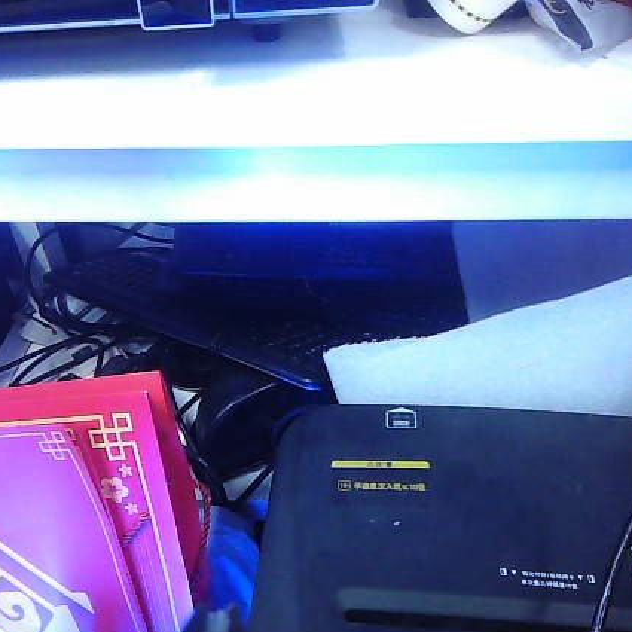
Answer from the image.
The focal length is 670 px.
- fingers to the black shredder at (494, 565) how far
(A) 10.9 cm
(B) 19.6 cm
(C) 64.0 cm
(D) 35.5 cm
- D
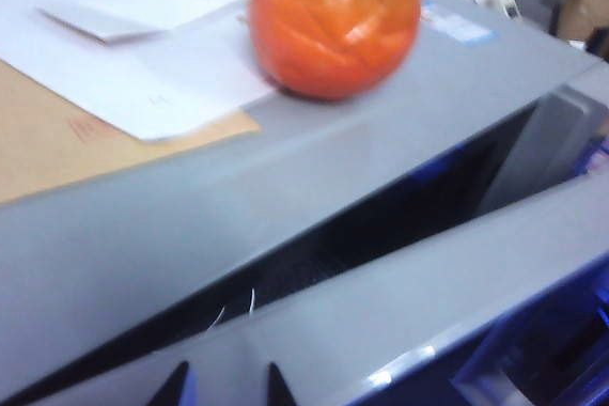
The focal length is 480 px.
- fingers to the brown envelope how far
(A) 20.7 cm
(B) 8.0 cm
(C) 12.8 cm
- C
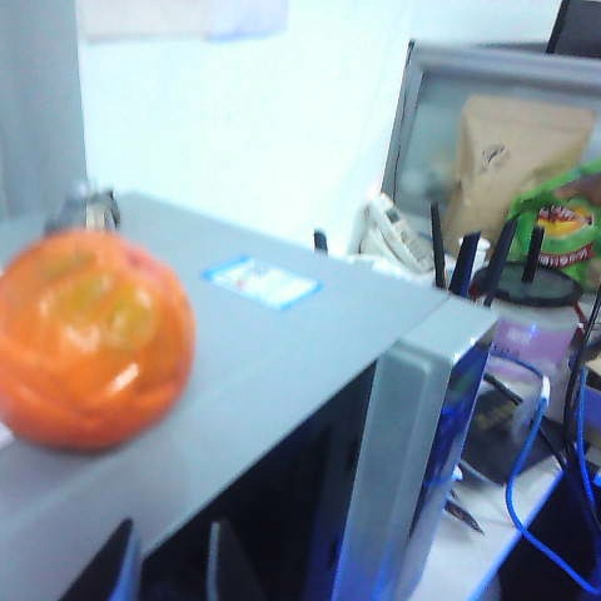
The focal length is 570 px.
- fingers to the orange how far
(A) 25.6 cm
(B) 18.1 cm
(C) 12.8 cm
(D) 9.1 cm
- D
